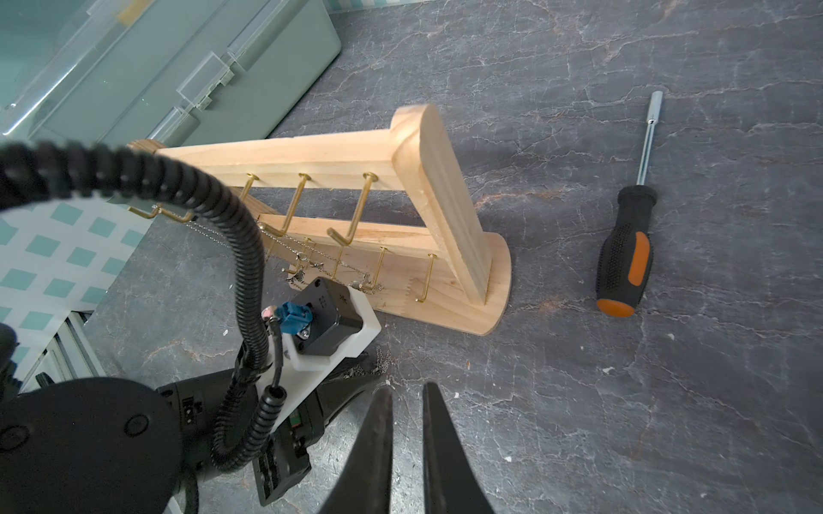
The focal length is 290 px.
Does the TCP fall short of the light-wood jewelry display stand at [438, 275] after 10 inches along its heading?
no

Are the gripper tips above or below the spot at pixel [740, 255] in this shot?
below

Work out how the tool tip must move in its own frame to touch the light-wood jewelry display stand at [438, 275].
right 1.2 inches, then down 2.2 inches, then forward 6.8 inches

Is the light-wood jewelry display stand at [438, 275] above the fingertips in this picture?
yes

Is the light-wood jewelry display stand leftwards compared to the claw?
no

